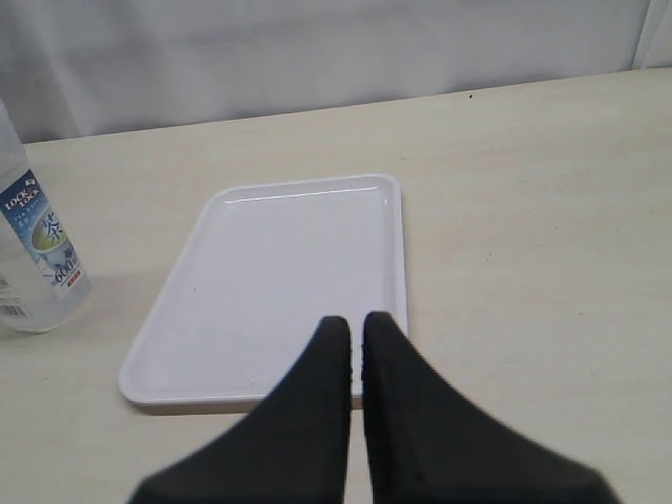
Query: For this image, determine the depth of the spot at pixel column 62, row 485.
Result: approx. 30.5 cm
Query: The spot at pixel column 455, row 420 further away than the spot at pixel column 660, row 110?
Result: no
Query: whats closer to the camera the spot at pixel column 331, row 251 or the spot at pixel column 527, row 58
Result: the spot at pixel column 331, row 251
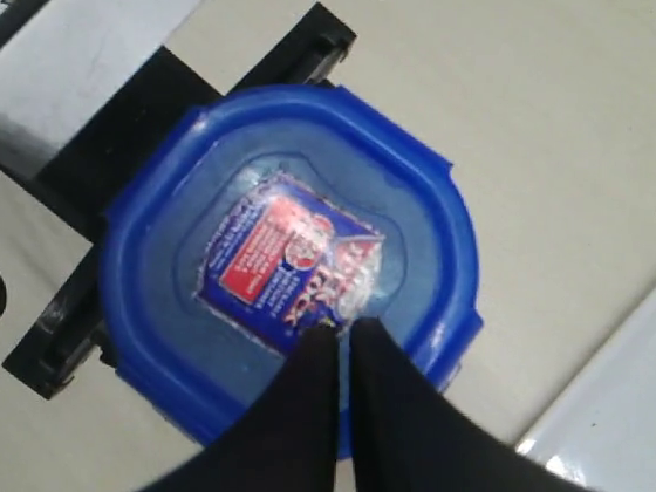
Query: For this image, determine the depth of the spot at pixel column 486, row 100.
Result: approx. 35.7 cm
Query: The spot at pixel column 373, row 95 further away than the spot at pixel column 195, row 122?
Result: yes
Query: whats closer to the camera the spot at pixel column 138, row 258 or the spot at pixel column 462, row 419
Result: the spot at pixel column 462, row 419
